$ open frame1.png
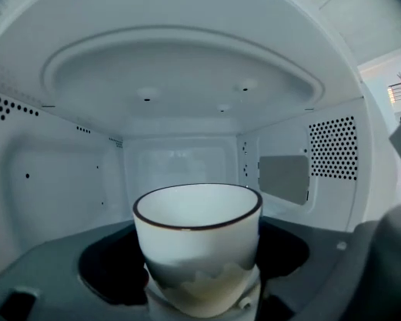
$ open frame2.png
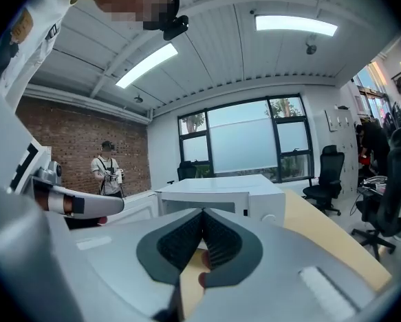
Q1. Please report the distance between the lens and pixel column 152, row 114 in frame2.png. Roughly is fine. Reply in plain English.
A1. 3.03 meters or so.

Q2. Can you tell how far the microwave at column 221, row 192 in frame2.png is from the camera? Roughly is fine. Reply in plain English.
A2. Around 0.30 meters.

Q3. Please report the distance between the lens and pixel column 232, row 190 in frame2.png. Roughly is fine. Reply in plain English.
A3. 0.31 meters or so.

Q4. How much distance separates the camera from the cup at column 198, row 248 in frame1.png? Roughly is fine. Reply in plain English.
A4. The cup at column 198, row 248 in frame1.png sits about 0.04 meters away.

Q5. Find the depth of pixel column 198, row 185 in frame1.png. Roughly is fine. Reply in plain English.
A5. I'd say 0.10 meters.

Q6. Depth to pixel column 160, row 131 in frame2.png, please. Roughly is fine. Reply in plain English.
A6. 3.16 meters, roughly.

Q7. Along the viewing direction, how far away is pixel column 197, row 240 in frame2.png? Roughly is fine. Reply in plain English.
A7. Depth: 0.09 meters.

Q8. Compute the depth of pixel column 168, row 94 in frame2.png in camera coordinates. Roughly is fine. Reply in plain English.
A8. Approximately 2.37 meters.

